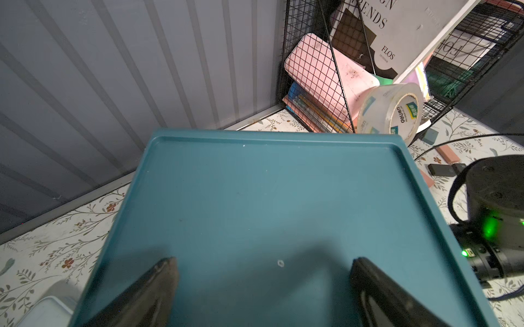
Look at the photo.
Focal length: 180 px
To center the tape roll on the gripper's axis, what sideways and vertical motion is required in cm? right: 20.2 and up: 3.4
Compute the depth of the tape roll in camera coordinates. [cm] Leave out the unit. 28.8
